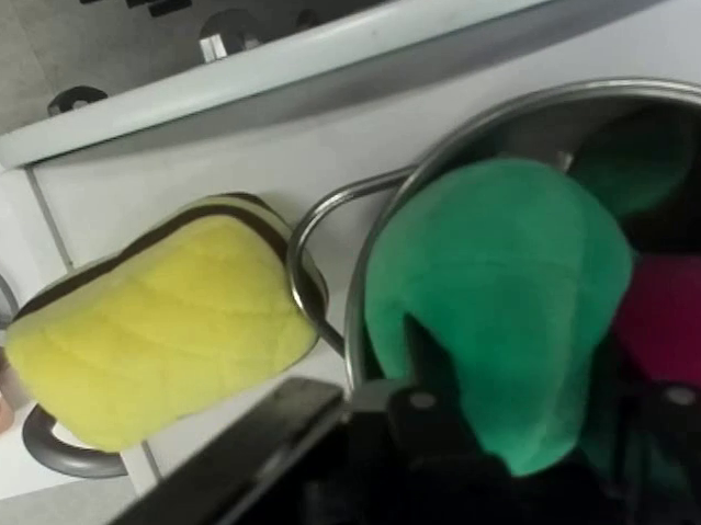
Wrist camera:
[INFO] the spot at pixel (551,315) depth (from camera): 5.5 inches
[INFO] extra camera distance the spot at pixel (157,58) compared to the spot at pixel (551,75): 32.3 inches
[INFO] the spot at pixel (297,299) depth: 7.9 inches
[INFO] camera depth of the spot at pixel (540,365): 5.4 inches
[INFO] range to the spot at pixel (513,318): 5.6 inches
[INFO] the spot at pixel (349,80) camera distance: 8.8 inches
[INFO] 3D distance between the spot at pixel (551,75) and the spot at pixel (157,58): 35.4 inches
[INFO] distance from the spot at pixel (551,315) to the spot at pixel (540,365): 0.4 inches
